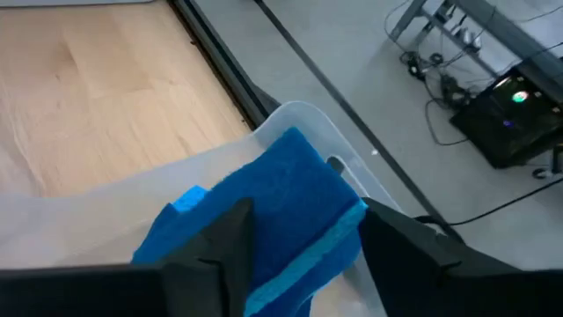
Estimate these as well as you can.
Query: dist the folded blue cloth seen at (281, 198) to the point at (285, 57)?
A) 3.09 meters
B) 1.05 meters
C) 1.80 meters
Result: C) 1.80 meters
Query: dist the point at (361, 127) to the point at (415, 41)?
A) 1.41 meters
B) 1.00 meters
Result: A) 1.41 meters
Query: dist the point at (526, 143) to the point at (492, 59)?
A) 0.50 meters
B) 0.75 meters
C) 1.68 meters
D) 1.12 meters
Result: B) 0.75 meters
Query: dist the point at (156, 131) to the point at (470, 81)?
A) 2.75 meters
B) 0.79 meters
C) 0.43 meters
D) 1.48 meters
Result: A) 2.75 meters
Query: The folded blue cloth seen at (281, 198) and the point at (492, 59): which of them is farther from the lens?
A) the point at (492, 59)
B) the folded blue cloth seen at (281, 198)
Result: A) the point at (492, 59)
